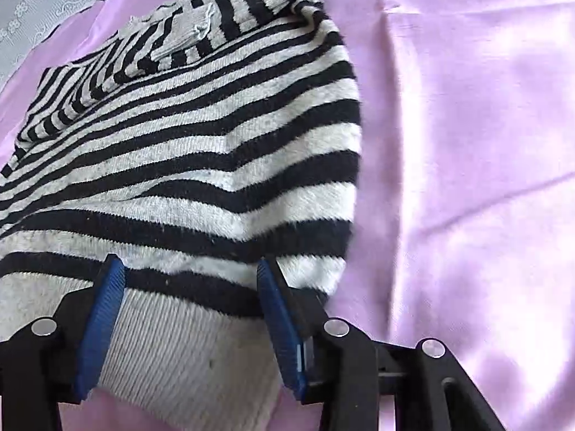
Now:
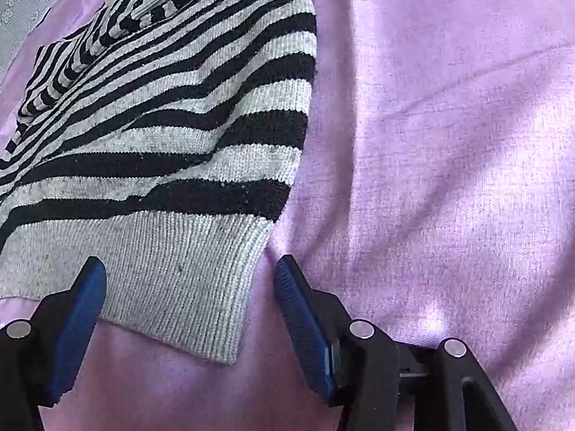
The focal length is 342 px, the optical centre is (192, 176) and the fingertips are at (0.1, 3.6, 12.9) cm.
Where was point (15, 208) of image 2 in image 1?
[13, 252]
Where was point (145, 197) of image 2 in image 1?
[168, 276]
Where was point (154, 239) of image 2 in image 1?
[180, 328]
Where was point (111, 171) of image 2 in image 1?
[127, 237]
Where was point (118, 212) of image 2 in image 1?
[135, 286]
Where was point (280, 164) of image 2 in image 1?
[322, 274]
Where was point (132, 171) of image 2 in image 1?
[150, 241]
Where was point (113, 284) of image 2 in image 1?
[129, 363]
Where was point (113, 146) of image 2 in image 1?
[132, 211]
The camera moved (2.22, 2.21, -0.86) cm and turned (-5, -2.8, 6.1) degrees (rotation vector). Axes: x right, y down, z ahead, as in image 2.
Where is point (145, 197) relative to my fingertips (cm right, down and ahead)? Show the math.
Same point in image 1: (168, 276)
Lens distortion: small
Without the rotation = (168, 276) rotated by (5, 2.8, -6.1) degrees = (194, 245)
Disparity in x = 194 - 145 = 49 px
Pixels from centre = 194 - 192 = 2 px
Depth = (focal length * move right - pixels from centre * move ahead) / disparity = (342 * 2.22 - 2 * (-0.86)) / 49 = (759.24 - (-1.72)) / 49 = 760.96 / 49 = 15.5 cm
Right of the camera = (x - centre x) * depth / focal length = (145 - 192) * 15.5 / 342 = -2.1 cm
Down from the camera = (y - centre y) * depth / focal length = (197 - 176) * 15.5 / 342 = 1.0 cm
Offset = (right, down, depth) - fingertips = (-2.1, 1.0, 15.5) - (0.1, 3.6, 12.9) = (-2.2, -2.6, 2.6) cm
If I closed now, would that point be between the fingertips? no
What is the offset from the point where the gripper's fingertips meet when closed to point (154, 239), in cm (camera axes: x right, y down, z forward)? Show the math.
Same point in image 1: (180, 328)
Lens distortion: small
Without the rotation = (180, 328) rotated by (5, 2.8, -6.1) degrees = (211, 293)
Disparity in x = 211 - 154 = 57 px
Pixels from centre = 211 - 192 = 19 px
Depth = (focal length * move right - pixels from centre * move ahead) / disparity = (342 * 2.22 - 19 * (-0.86)) / 57 = (759.24 - (-16.34)) / 57 = 775.58 / 57 = 13.6 cm
Right of the camera = (x - centre x) * depth / focal length = (154 - 192) * 13.6 / 342 = -1.5 cm
Down from the camera = (y - centre y) * depth / focal length = (239 - 176) * 13.6 / 342 = 2.5 cm
Offset = (right, down, depth) - fingertips = (-1.5, 2.5, 13.6) - (0.1, 3.6, 12.9) = (-1.6, -1.1, 0.7) cm
If I closed now, would that point be between the fingertips? maybe
